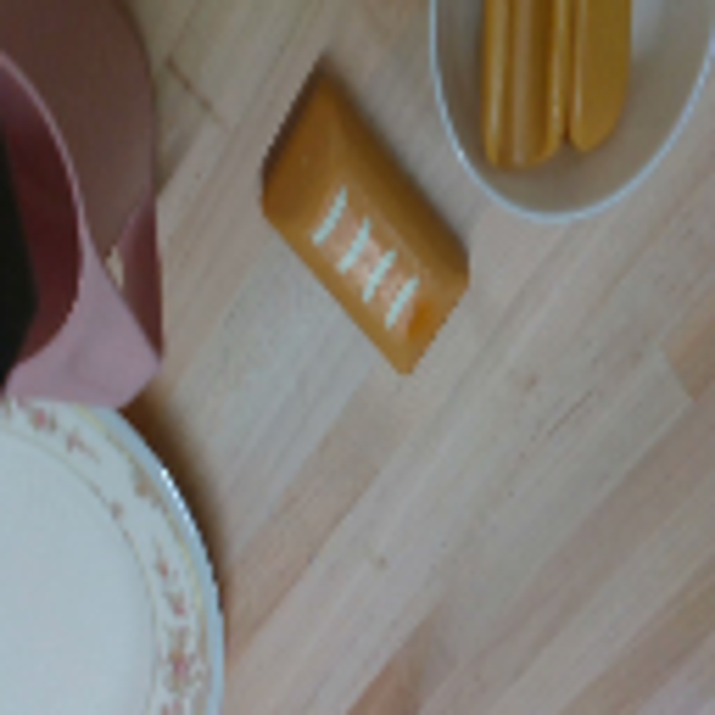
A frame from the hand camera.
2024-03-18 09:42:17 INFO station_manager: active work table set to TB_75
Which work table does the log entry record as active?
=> The active work table is recorded as TB_75.
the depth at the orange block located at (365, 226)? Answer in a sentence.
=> It's 294 mm away.
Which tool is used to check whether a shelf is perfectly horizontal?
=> A spirit level.
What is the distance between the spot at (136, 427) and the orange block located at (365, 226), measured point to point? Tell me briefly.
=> approx 141 mm
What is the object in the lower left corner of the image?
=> It is a white plate with a floral pattern around its rim.
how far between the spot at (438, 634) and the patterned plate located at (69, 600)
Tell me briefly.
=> Roughly 198 mm.
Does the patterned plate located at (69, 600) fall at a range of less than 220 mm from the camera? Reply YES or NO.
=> NO
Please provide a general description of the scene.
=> The scene shows a light wooden surface with an orange-brown block bearing pale stripes. A bowl holding yellowish-brown bars is at the upper right, and a floral-rimmed white plate is at the lower left. A pink object with a dark interior is at the left edge.
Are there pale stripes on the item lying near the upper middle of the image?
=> Yes, that item has several pale stripes on it.
